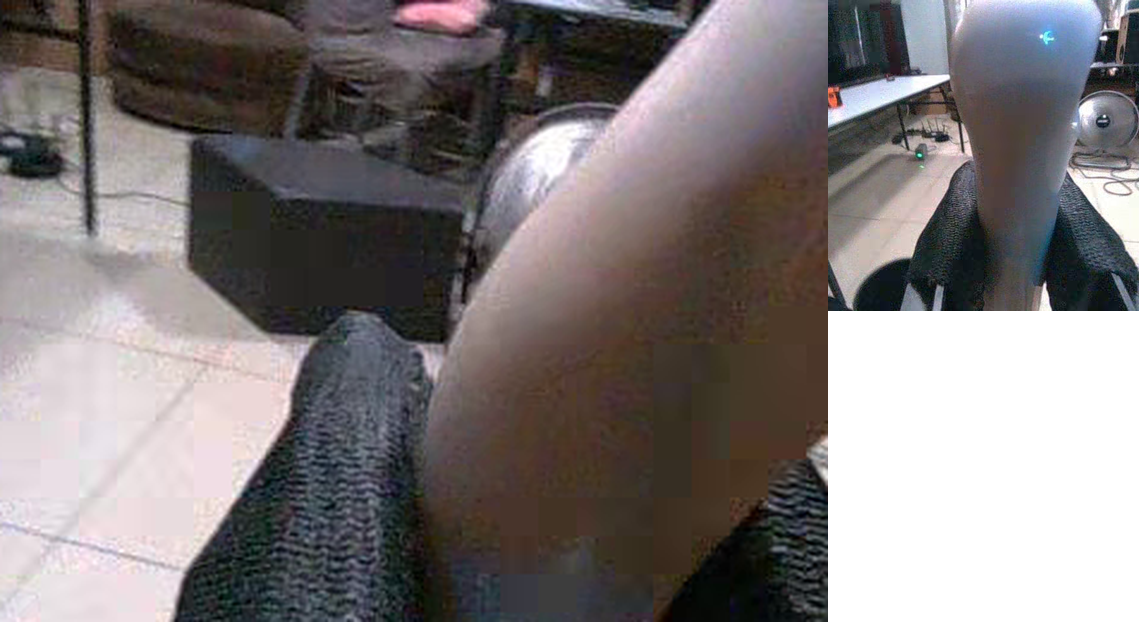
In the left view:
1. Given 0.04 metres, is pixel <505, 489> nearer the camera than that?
No.
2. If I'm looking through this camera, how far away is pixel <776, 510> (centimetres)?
Close to 6.3 centimetres.
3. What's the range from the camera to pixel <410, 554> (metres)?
0.061 metres from the camera.
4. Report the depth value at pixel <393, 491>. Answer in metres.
0.063 metres.
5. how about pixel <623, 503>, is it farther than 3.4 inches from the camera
No.
